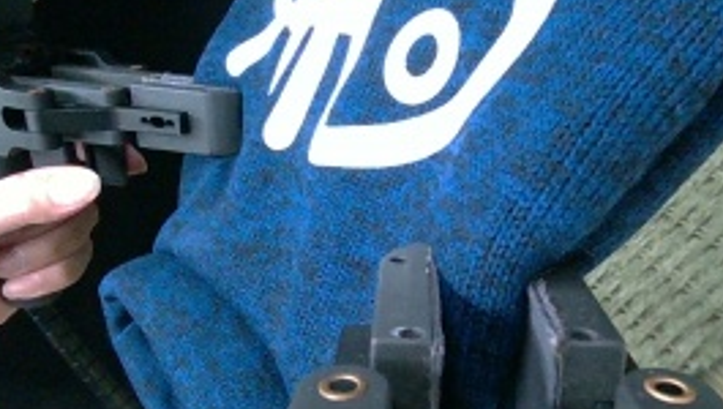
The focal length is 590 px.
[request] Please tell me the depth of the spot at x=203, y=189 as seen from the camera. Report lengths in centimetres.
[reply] Somewhere near 23.3 centimetres.
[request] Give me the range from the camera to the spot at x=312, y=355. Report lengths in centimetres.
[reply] It's roughly 14.8 centimetres from the lens.
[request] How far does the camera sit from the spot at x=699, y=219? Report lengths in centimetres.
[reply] Around 26.5 centimetres.
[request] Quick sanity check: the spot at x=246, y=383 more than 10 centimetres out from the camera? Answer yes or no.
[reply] Yes.
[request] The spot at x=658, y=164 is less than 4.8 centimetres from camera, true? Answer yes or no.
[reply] No.
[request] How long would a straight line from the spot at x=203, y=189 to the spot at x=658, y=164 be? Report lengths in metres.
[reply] They're about 0.175 metres apart.
